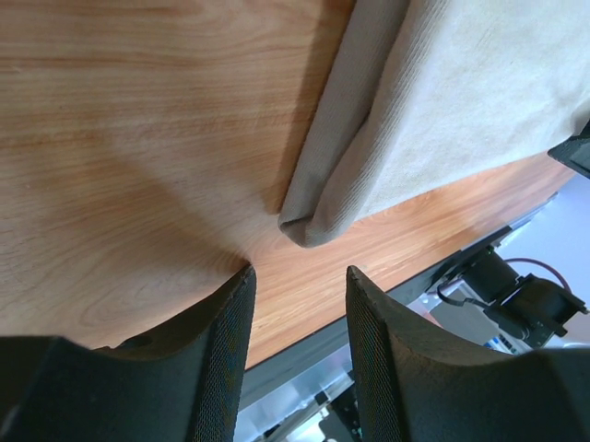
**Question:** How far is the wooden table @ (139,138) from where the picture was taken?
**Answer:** Approximately 7.4 cm.

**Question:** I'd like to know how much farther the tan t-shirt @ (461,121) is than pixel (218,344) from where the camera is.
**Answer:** Approximately 5.0 cm.

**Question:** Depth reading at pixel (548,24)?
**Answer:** Approximately 11.6 cm.

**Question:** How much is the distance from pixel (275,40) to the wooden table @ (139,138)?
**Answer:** Approximately 3.5 cm.

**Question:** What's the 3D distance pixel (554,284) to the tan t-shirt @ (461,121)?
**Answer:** Approximately 45.9 cm.

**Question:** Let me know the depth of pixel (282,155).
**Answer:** Approximately 10.6 cm.

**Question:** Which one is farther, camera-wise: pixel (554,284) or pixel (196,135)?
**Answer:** Pixel (554,284).

